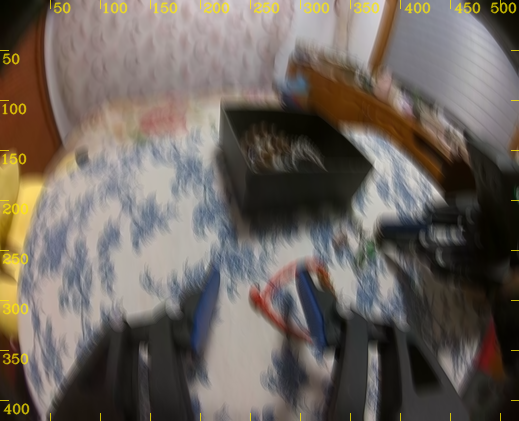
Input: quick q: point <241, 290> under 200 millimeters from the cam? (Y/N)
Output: Y
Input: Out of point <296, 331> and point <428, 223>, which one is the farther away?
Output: Point <428, 223>
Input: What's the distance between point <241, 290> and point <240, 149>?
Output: Around 103 millimeters
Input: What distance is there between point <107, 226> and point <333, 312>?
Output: Around 188 millimeters
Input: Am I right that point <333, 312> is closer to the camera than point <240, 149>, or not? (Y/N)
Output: Y
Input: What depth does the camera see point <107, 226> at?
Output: Around 145 millimeters
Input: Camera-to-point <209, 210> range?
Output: Around 174 millimeters
